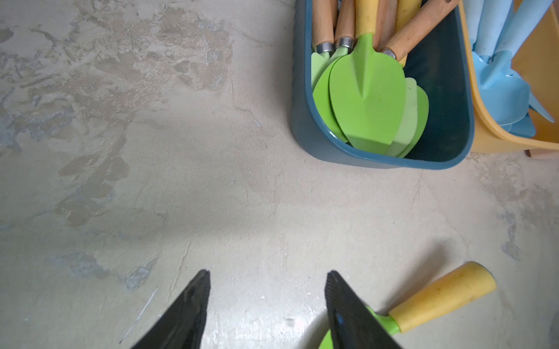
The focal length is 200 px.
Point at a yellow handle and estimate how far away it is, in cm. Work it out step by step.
Pixel: (441, 295)
Endpoints: (395, 320), (488, 272)
Size in the image = √((488 - 395)² + (320 - 272)²) = 105 px
True size ≈ 9.7 cm
Depth = focal length · true size / size in the image = 200 · 9.7 / 105 = 18.5 cm
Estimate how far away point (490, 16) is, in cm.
23.1
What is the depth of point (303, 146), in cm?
19.0
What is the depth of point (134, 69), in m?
0.180
